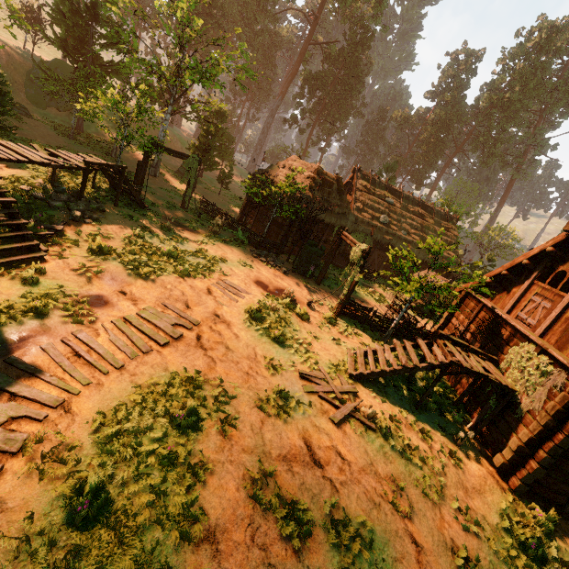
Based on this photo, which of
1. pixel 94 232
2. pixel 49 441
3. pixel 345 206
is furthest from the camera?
pixel 345 206

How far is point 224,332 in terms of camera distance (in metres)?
9.55

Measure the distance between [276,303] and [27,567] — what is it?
32.0 ft

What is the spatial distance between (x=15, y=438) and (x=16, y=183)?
11.6 meters

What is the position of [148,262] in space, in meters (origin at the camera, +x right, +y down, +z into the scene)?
(-5.11, -0.84, 10.99)

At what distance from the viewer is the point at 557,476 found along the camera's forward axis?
27.8ft

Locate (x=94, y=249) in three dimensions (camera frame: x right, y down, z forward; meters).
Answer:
(-6.57, -1.22, 10.14)

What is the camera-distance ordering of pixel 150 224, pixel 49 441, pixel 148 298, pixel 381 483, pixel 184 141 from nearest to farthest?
pixel 49 441
pixel 381 483
pixel 148 298
pixel 150 224
pixel 184 141

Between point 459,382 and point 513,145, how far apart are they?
2828 inches

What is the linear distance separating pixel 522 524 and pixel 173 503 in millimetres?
8937

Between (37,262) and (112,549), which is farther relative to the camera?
(37,262)

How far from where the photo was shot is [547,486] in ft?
28.3

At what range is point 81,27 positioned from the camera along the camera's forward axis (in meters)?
26.0

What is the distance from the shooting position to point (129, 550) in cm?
416

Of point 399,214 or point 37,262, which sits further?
point 399,214

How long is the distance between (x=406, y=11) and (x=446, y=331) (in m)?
94.8

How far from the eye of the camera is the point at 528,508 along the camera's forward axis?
8288 millimetres

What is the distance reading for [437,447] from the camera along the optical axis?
890 centimetres

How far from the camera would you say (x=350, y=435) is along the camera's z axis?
792 centimetres

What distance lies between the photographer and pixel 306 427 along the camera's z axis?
24.6 ft

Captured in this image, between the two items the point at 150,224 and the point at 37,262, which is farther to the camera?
the point at 150,224

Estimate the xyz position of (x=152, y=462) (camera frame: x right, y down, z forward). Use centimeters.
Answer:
(-233, 314, 523)

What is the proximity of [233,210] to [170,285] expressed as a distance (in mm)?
19821
